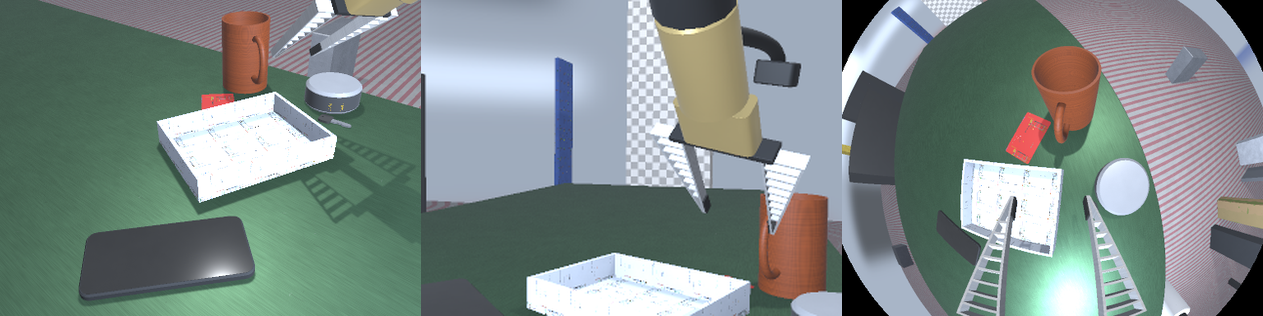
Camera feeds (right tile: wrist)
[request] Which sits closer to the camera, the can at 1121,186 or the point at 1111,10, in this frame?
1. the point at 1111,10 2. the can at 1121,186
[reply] 2.
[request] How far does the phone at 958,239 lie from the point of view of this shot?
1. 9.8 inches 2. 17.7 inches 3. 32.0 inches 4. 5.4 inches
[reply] 1.
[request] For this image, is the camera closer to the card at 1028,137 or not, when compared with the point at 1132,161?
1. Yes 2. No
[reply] 2.
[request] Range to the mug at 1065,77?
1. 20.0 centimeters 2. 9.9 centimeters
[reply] 1.
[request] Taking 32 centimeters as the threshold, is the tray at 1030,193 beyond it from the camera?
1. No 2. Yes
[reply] 1.
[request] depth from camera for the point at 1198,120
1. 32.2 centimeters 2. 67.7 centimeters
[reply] 2.
